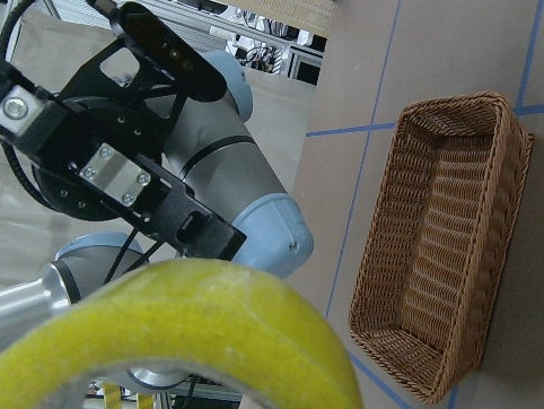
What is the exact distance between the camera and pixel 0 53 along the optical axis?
30.8cm

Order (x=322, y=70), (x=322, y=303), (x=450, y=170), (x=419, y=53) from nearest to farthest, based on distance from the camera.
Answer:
(x=450, y=170) → (x=419, y=53) → (x=322, y=303) → (x=322, y=70)

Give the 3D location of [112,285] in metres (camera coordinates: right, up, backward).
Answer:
(-0.038, -0.019, -0.128)

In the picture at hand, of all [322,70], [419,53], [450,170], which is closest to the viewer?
[450,170]

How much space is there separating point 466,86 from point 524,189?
0.211m

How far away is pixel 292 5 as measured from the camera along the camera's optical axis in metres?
1.857

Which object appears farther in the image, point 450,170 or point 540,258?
point 450,170

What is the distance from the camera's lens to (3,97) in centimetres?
27.6

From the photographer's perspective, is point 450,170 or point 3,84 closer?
point 3,84

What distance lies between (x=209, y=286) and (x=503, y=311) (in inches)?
20.66

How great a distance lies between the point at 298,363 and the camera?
0.371 ft

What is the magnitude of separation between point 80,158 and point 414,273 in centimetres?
54.4

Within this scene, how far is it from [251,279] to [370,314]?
63.9 cm

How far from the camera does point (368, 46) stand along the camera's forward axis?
1090 millimetres

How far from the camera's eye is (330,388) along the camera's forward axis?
11.4 centimetres

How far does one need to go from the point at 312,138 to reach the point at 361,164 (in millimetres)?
341

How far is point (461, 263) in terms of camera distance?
62.9 centimetres

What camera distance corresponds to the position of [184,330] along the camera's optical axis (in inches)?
4.43

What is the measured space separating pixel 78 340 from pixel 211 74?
0.268 metres

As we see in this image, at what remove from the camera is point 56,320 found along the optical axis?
11.6 cm

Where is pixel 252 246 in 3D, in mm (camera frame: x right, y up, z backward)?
(-14, -29, -366)

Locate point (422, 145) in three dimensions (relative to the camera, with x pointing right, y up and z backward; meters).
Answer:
(0.215, 0.085, -0.732)

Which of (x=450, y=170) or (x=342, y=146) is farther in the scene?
(x=342, y=146)
